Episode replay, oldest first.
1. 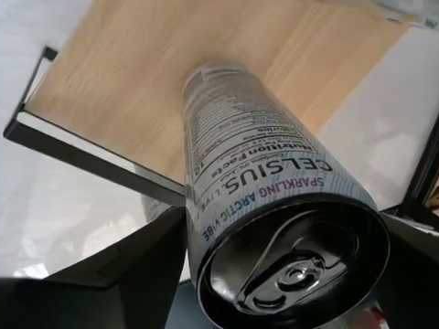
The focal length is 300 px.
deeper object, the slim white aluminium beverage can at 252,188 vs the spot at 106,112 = The spot at 106,112
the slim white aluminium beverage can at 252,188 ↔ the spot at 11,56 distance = 315 mm
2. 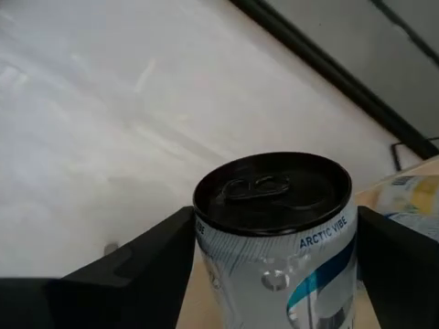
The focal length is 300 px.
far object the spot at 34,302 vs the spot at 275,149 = The spot at 275,149
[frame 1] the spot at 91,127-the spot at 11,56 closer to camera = The spot at 91,127
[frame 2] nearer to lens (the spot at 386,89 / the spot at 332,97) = The spot at 332,97
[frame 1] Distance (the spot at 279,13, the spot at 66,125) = 159 mm
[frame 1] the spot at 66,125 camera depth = 194 mm
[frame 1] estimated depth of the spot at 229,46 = 203 mm
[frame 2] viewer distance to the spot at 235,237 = 80 mm
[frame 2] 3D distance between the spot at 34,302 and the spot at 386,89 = 1867 mm
